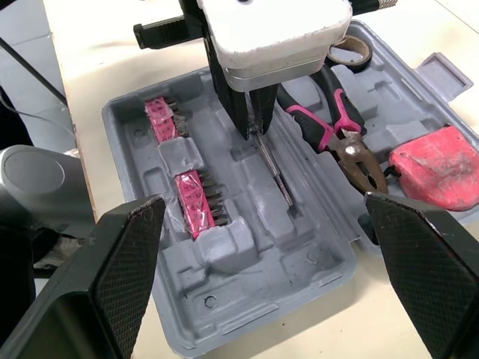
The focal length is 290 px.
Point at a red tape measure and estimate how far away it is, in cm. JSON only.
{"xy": [438, 164], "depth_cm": 19.1}
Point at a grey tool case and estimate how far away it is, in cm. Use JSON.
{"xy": [254, 300], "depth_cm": 17.3}
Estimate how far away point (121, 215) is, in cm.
7.5
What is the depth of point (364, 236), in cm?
17.5
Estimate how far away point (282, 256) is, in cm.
18.6
